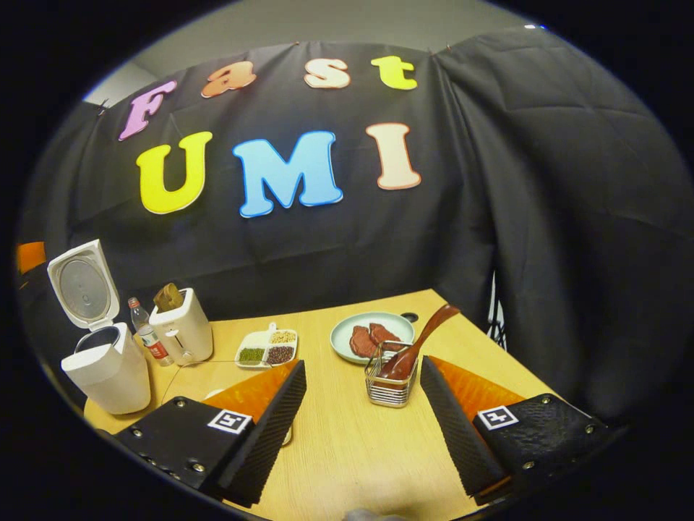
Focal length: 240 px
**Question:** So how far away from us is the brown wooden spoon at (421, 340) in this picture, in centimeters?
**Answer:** 34.4 centimeters

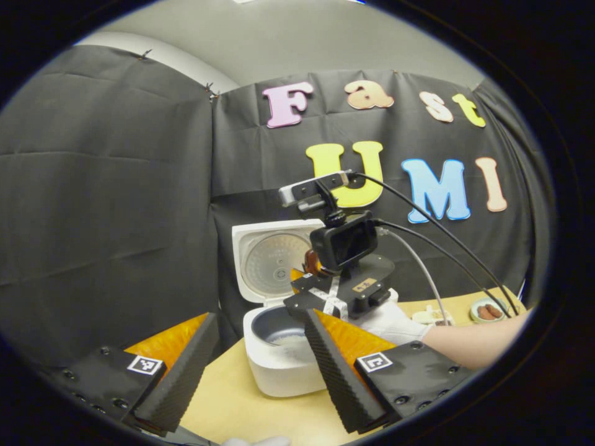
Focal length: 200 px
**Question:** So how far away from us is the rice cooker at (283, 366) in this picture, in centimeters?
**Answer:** 27.5 centimeters

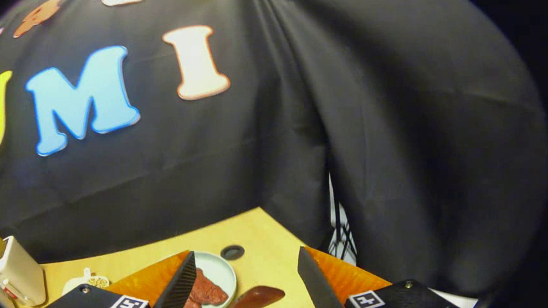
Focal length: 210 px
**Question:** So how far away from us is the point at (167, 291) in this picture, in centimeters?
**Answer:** 6.9 centimeters

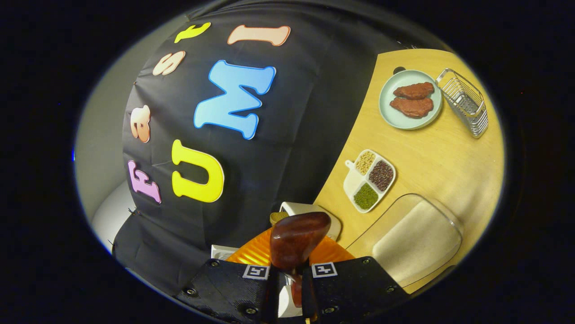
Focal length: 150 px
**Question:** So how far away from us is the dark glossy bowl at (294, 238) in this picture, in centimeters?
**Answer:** 6.4 centimeters

